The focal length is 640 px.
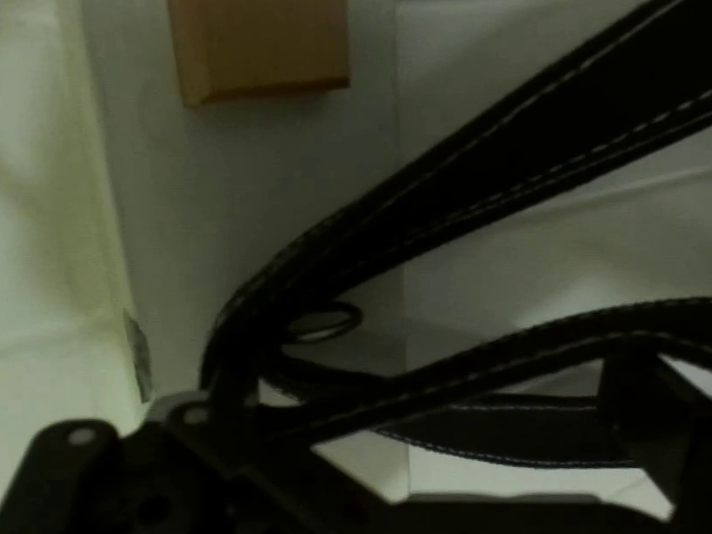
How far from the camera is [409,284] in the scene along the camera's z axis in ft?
0.78

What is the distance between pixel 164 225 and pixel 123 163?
1.9cm

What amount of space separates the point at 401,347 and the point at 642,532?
13.9cm

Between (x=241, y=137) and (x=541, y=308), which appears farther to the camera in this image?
(x=541, y=308)

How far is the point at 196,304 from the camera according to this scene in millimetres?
178

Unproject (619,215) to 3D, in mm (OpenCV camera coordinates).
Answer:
(118, -23, 299)

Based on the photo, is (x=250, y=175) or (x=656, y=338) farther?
(x=250, y=175)

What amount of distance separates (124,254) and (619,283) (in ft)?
0.77

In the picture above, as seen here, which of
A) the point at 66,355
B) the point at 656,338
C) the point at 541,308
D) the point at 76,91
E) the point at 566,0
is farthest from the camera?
the point at 541,308

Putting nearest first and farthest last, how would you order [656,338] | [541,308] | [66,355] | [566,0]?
[656,338], [66,355], [566,0], [541,308]

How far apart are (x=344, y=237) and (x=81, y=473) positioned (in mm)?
90

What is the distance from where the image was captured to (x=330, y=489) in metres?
0.09

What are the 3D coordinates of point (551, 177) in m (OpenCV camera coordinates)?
(0.049, -0.022, 0.165)

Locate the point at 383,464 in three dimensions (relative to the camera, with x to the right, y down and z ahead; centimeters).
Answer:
(1.1, 7.8, 25.1)

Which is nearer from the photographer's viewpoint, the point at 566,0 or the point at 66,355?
the point at 66,355

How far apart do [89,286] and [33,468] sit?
9.7cm

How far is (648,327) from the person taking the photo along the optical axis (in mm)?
143

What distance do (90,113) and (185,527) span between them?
0.340 ft

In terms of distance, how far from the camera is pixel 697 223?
336 mm

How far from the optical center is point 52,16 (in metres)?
0.16

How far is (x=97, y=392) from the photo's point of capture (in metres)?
0.19

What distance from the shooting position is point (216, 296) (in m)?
0.18

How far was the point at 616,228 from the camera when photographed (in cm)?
30.0
